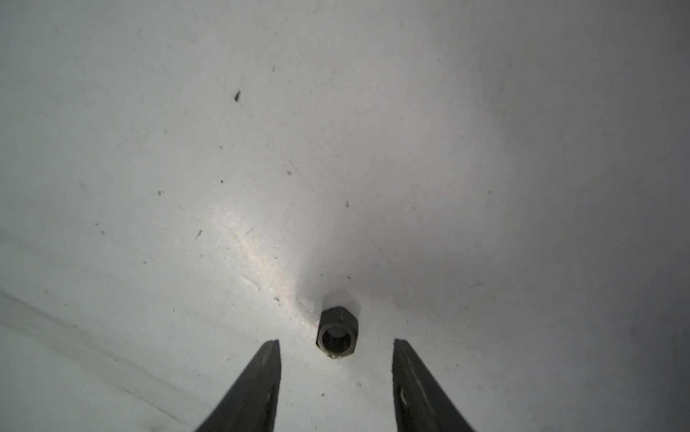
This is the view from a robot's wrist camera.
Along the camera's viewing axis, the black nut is 0.11 meters out.
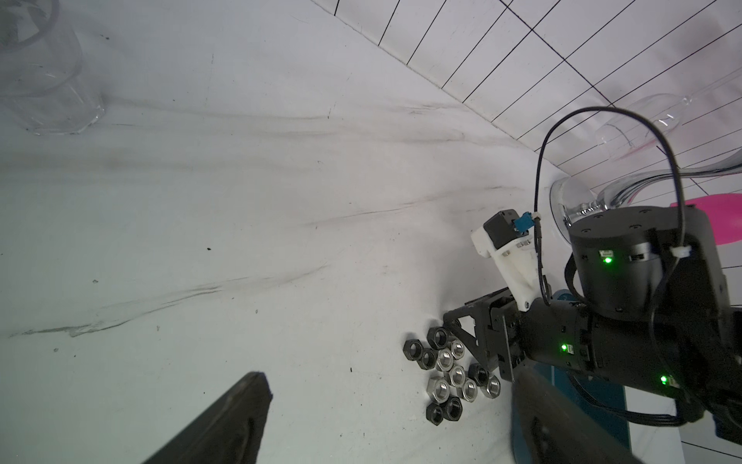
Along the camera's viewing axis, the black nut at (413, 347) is 0.31 meters out.
